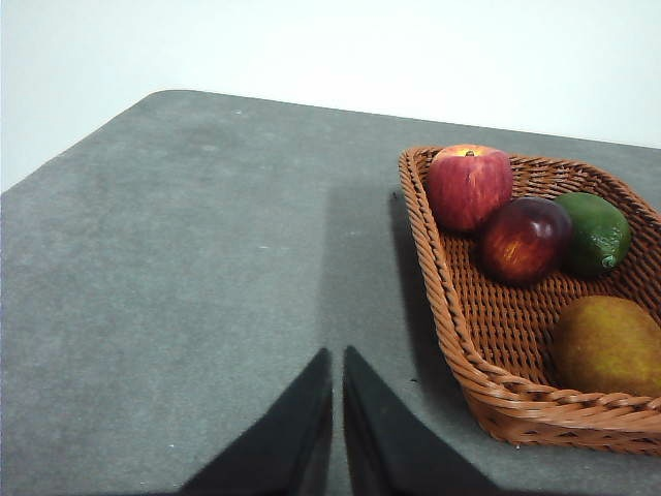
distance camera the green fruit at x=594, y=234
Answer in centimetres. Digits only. 33.9
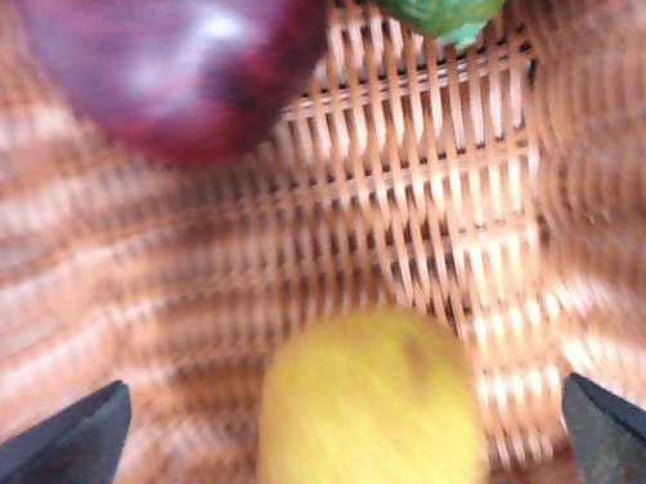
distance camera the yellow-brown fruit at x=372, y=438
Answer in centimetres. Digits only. 13.0
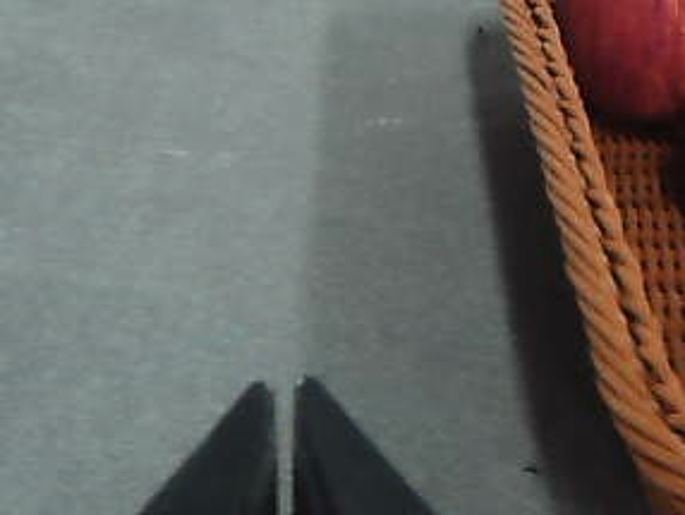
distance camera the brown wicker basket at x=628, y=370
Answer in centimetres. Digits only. 21.8
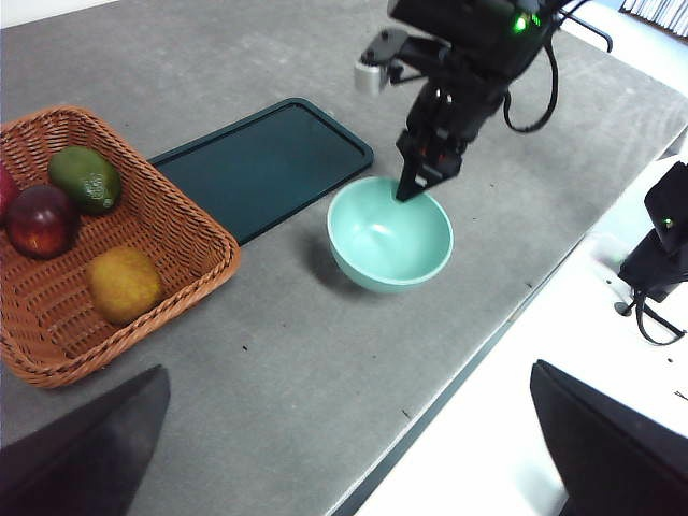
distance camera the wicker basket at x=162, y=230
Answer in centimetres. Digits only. 49.0
